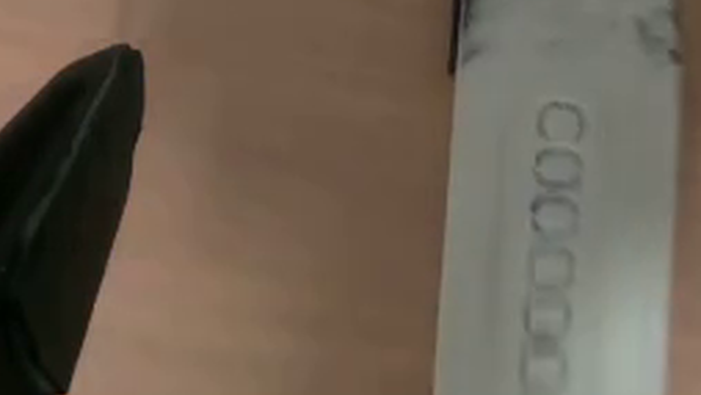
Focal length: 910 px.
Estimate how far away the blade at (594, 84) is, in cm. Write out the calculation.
Physical span ≈ 4.6 cm
Opposite edges: (453, 77), (679, 89)
Apparent span = √((679 − 453)² + (89 − 77)²) = 226 px
Distance from the camera = focal length × physical span / apparent span = 910 × 4.6 / 226 = 18.5 cm
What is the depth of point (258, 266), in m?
0.19
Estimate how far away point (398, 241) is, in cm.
19.0
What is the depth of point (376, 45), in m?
0.20
